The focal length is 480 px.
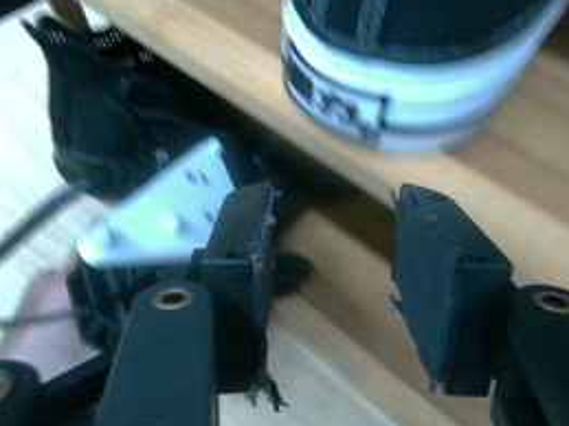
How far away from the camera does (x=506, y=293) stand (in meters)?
0.075

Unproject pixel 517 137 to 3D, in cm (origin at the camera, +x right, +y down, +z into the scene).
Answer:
(7.2, -2.4, 14.7)

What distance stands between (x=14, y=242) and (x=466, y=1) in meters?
0.197

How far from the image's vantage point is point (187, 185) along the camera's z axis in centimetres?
19.2

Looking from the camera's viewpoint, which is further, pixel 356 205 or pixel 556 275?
pixel 356 205

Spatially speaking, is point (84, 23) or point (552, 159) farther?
point (84, 23)

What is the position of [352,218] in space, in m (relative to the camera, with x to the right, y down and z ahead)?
(0.049, 0.004, 0.345)

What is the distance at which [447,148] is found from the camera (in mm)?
140

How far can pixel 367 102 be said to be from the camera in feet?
0.394

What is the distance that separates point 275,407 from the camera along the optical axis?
0.268 m

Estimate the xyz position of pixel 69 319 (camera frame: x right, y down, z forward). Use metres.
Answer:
(-0.101, 0.050, 0.226)

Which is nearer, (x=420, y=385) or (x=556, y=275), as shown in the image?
(x=556, y=275)

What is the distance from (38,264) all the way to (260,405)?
7.11 inches

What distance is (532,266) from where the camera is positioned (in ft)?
0.395

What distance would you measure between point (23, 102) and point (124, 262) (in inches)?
13.38

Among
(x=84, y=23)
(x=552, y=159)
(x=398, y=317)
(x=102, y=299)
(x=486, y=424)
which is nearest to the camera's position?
(x=552, y=159)

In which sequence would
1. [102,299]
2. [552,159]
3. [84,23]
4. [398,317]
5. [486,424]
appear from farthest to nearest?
[84,23], [398,317], [486,424], [102,299], [552,159]

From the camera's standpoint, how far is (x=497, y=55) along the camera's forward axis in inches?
4.58

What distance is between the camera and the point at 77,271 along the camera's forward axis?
0.212 meters

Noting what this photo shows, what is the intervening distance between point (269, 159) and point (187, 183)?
0.103 metres

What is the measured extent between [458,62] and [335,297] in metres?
0.219

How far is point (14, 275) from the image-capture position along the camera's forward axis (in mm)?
326
